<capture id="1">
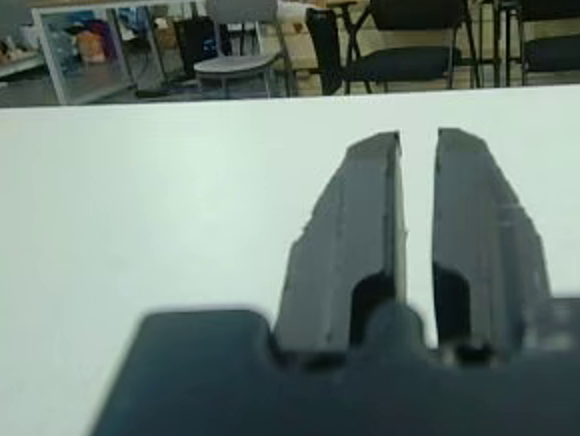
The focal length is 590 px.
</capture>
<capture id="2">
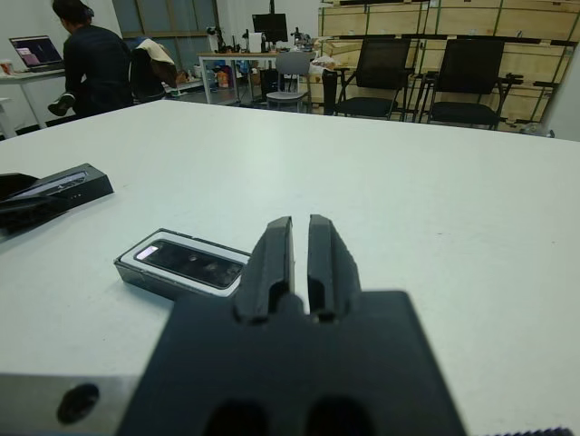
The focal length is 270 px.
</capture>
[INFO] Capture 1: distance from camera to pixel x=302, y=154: 0.52 m
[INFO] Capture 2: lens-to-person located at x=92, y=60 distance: 1.87 m
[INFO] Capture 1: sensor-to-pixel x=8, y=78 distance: 5.14 m
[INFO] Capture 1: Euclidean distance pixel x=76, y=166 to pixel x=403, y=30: 2.74 m
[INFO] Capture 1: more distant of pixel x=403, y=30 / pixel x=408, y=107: pixel x=403, y=30
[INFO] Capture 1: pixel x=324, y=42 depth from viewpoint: 2.80 m
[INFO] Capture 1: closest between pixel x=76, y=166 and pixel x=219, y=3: pixel x=76, y=166
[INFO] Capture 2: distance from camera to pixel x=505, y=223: 0.28 m
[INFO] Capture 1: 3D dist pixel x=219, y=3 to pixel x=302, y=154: 3.11 m
